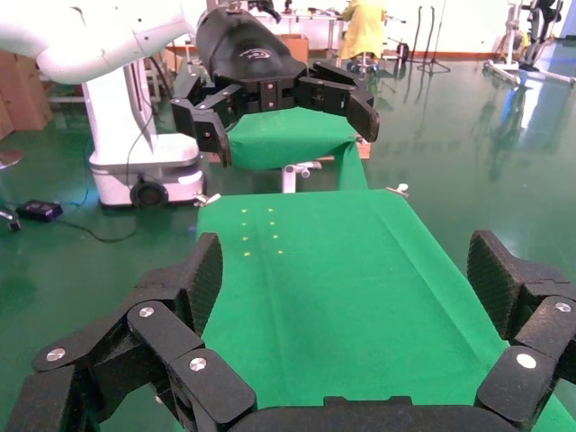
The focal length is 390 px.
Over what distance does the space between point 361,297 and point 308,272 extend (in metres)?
0.128

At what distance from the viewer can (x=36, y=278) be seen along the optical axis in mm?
1717

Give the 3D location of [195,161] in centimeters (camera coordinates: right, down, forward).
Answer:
(-46.8, -28.0, 206.9)

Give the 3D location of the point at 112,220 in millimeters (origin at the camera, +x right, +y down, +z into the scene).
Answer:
(-877, 25, 2055)

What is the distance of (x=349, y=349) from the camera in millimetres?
663

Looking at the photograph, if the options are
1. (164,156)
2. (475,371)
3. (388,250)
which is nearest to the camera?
(475,371)

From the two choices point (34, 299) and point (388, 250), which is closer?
point (388, 250)

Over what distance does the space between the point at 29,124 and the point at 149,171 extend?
1.716 m

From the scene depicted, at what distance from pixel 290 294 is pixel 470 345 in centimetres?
34.3

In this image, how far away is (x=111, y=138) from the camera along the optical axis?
1.994 meters

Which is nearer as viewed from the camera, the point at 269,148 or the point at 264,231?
the point at 264,231

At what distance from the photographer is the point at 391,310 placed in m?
0.738

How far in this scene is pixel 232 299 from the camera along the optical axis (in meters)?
0.764

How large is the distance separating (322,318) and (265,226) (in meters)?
0.324

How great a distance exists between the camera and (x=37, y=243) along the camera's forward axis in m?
1.933

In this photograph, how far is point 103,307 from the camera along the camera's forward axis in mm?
1554

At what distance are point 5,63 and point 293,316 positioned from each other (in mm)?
3126

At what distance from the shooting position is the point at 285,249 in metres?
0.898

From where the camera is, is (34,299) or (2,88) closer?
(34,299)

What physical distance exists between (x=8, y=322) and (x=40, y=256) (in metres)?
0.388

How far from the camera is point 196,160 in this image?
2.060 metres

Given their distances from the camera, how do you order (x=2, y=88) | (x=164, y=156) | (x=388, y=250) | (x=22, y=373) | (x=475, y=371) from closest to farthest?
(x=475, y=371) < (x=388, y=250) < (x=22, y=373) < (x=164, y=156) < (x=2, y=88)

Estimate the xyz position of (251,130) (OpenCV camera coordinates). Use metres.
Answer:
(-0.134, -0.327, 1.513)
